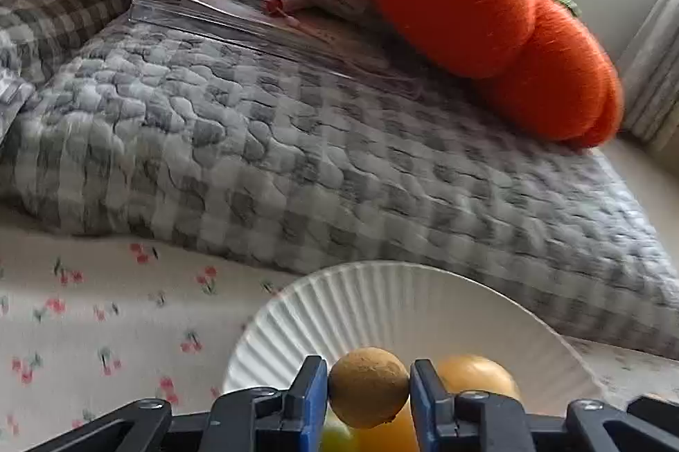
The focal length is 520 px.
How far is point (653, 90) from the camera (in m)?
1.948
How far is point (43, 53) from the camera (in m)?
0.311
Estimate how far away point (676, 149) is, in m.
2.011
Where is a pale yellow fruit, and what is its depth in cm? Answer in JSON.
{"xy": [368, 379], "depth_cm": 14.0}
